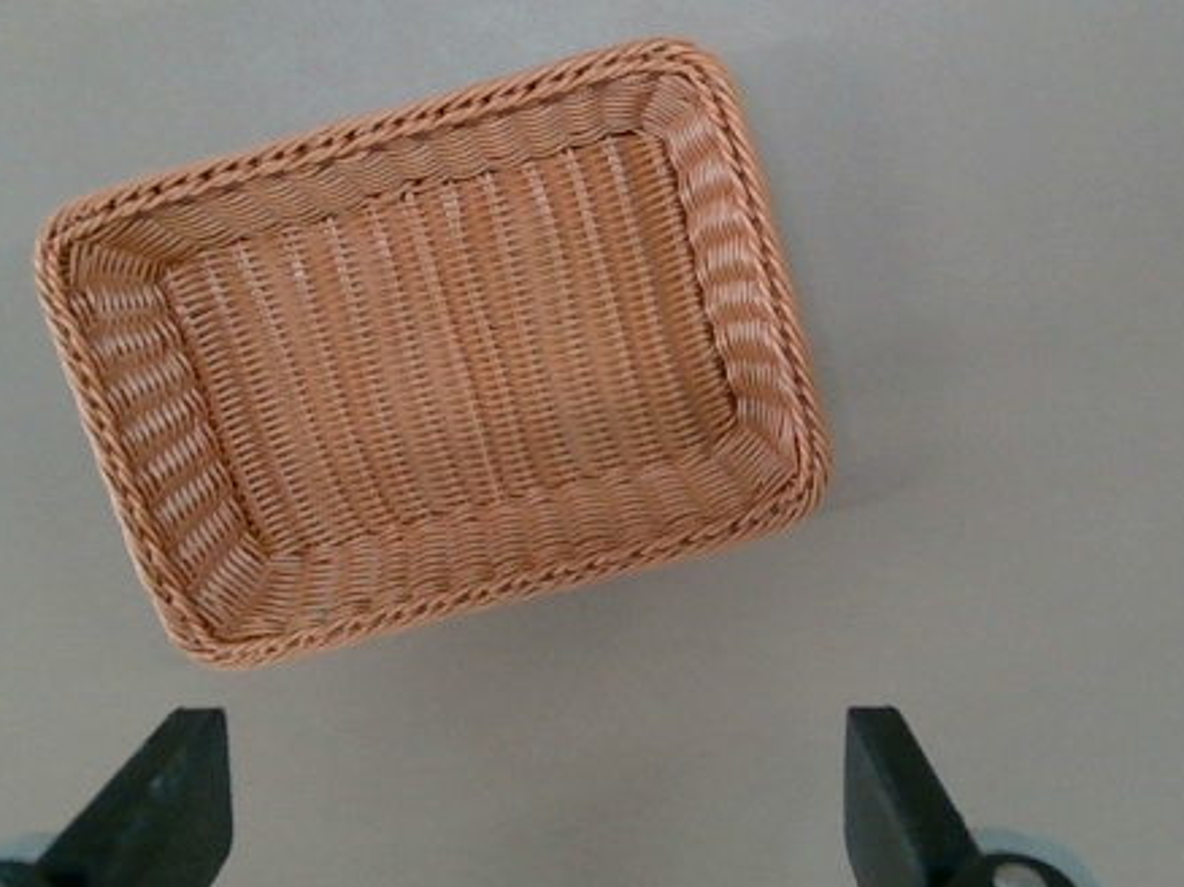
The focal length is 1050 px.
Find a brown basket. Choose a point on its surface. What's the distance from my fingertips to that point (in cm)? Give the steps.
Where the fingertips would meet: at (540, 732), depth ≈ 16.4 cm
Brown basket: at (450, 352), depth ≈ 55.3 cm
Forward = object depth − fingertip depth = 55.3 − 16.4 = 38.9 cm
Right of the fingertips ≈ -7.2 cm
Down from the fingertips ≈ -5.4 cm
Total distance = √(forward² + right² + down²) = √(38.9² + (-7.2)² + (-5.4)²) = 39.9 cm
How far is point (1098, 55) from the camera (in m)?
0.54
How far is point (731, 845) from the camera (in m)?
0.60
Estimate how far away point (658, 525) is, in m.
0.53
